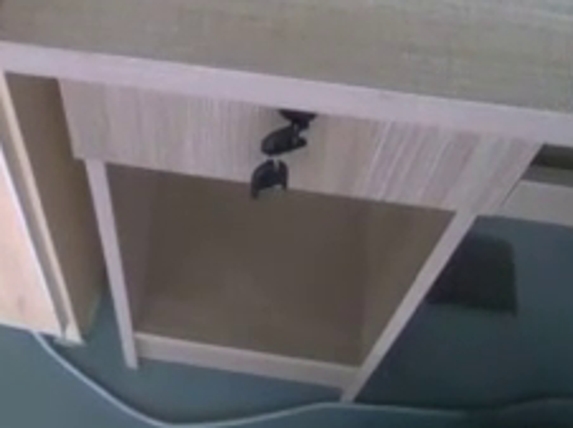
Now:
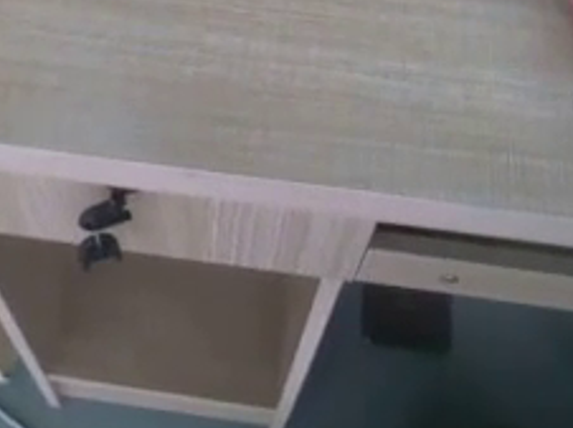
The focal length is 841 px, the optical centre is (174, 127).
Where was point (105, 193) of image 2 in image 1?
[284, 119]
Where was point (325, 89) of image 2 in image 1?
[500, 22]
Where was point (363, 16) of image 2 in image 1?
out of view
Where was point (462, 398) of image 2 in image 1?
[529, 364]
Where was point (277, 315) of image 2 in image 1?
[357, 277]
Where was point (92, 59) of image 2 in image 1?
out of view
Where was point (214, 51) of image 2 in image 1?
out of view
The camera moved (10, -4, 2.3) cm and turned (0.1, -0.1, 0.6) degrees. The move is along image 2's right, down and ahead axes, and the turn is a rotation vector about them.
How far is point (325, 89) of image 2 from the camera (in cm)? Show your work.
Same point in image 1: (500, 22)
Lens distortion: small
Without the rotation = (500, 22) rotated by (-0.1, 0.1, -0.6) degrees = (501, 20)
Parallax in x = 501 - 325 = 176 px
Pixels from centre = 501 - 174 = 327 px
Depth = (focal length × move right - pixels from centre × move ahead) / parallax = (841 × 10 - 327 × 2.3) / 176 = (8410 - 752.1) / 176 = 7657.9 / 176 = 43.5 cm
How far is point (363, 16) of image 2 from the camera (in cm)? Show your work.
Same point in image 1: out of view, so can't triangulate
Estimated depth ≈ 46.3 cm
